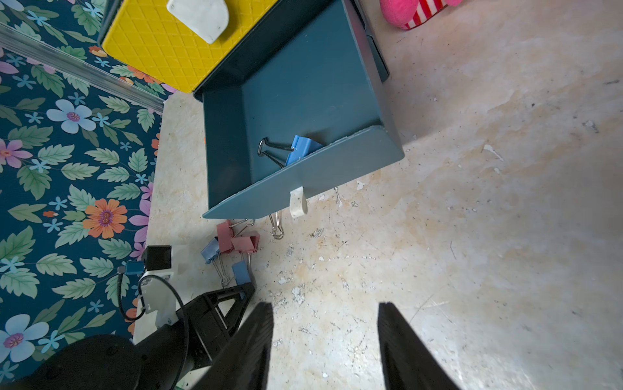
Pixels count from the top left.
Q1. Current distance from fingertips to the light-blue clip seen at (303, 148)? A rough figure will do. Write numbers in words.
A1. One hundred thirty-five millimetres

